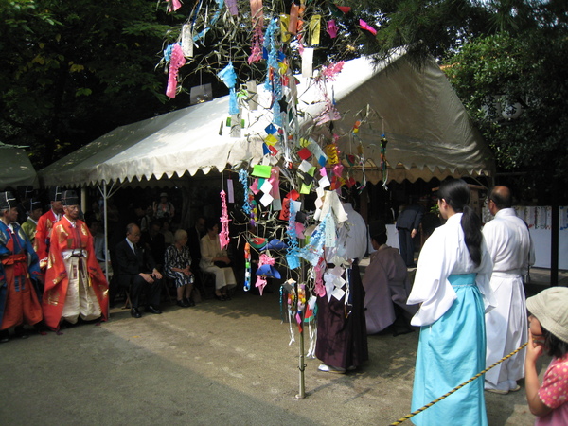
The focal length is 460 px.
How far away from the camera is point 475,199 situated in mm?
7875

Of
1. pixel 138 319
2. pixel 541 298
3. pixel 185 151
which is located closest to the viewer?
pixel 541 298

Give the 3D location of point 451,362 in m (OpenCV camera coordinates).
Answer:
(1.08, 0.96, 2.99)

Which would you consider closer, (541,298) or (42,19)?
(541,298)

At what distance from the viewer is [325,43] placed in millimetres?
12602

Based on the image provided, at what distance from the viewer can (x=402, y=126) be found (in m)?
5.29

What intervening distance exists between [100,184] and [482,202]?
710 cm

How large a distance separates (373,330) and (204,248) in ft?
10.7

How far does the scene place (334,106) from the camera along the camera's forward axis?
3.97 metres

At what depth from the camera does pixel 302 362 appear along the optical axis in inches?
143

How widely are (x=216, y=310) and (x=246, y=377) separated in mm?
2562

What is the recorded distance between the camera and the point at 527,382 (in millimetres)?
1909

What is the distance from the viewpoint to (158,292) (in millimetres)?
6605

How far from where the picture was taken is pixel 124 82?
9.29 m

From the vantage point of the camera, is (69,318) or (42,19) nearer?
(69,318)

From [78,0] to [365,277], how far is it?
7.01 m

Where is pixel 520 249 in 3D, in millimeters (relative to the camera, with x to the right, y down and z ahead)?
(2060, 318, 4039)

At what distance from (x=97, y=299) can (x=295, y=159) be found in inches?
152

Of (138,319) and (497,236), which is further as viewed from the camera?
(138,319)

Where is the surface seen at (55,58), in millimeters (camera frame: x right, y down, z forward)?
(-4461, -3020, 9039)

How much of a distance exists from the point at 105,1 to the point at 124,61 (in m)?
1.27

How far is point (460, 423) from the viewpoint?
2.95m

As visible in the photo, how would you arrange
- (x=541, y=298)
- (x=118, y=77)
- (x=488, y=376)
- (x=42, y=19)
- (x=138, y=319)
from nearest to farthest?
(x=541, y=298) < (x=488, y=376) < (x=138, y=319) < (x=42, y=19) < (x=118, y=77)
